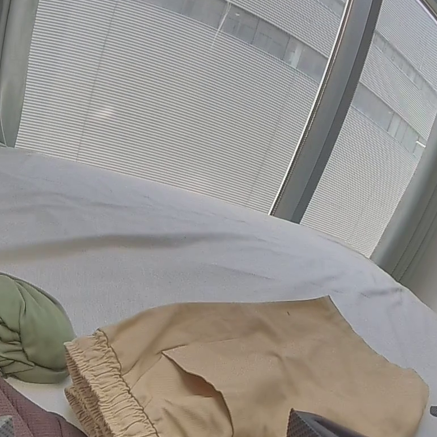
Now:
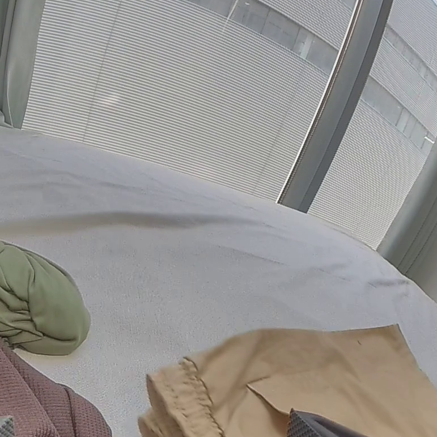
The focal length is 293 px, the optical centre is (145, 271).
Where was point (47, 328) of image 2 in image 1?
[38, 358]
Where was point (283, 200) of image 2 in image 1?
[276, 211]
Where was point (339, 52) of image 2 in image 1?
[328, 60]
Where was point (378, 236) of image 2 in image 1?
[372, 243]
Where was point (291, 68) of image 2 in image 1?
[281, 78]
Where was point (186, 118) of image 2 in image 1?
[177, 133]
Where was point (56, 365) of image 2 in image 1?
[47, 394]
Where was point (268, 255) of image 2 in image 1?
[259, 271]
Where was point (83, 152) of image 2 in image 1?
[76, 170]
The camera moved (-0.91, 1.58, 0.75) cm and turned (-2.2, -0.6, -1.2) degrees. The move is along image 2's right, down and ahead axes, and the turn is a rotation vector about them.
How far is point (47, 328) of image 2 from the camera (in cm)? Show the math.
Same point in image 1: (38, 358)
Lens distortion: too large to triangulate
Depth by eye ≈ 22.3 cm
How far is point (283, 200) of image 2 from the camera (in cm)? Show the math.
Same point in image 1: (276, 211)
Lens distortion: too large to triangulate
Depth by eye ≈ 138.6 cm
